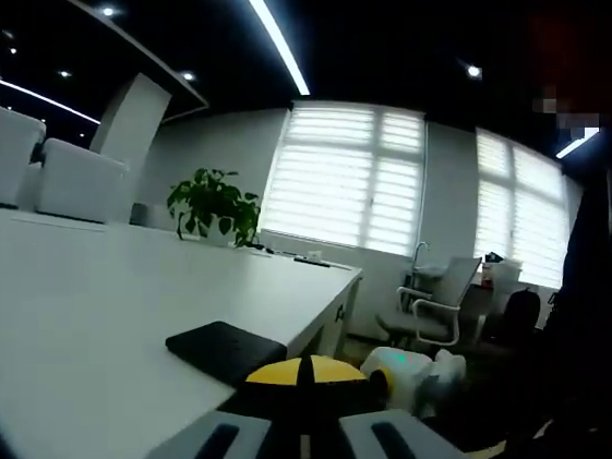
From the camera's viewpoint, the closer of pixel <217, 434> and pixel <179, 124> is pixel <217, 434>.
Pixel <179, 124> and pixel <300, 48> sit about 2.58 m from each other.
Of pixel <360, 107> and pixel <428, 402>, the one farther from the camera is pixel <360, 107>.
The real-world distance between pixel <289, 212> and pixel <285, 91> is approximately 1.75 m.
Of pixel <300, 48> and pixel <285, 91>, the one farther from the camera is pixel <285, 91>.
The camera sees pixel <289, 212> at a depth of 2.61 m.
